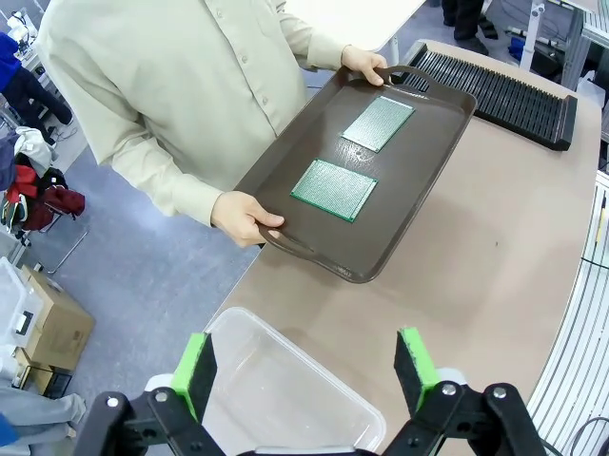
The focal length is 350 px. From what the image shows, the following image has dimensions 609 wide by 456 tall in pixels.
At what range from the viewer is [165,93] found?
19.12 inches

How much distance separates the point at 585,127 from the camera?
63.6cm

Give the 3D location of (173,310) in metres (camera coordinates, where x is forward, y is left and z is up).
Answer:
(1.679, 0.689, -0.406)

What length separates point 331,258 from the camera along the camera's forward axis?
0.483m

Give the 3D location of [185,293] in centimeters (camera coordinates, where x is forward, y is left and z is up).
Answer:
(170.8, 63.0, -31.6)

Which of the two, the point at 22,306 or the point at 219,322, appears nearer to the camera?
the point at 219,322

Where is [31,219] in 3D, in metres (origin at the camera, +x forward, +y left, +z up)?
(1.708, 1.755, 0.082)

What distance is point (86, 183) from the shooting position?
92.41 inches

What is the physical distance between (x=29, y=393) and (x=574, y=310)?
225.1 cm

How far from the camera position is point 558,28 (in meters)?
2.023

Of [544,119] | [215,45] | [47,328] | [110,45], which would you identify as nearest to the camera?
[110,45]

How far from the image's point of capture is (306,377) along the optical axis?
1.869 feet

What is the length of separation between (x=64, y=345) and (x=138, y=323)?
502 millimetres

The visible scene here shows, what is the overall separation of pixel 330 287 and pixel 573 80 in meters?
1.721

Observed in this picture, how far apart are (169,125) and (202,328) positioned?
1.277m

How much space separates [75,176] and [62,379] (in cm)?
168.9

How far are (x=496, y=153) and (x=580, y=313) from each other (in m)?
0.428

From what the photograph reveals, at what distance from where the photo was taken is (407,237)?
0.641m

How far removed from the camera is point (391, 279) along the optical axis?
0.613 m

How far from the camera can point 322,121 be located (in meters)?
0.616

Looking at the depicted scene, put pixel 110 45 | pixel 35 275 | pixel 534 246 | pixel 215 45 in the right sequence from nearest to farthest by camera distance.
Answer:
pixel 110 45
pixel 215 45
pixel 534 246
pixel 35 275

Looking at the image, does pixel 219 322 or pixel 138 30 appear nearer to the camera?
pixel 138 30

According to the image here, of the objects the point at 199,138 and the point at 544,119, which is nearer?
the point at 199,138
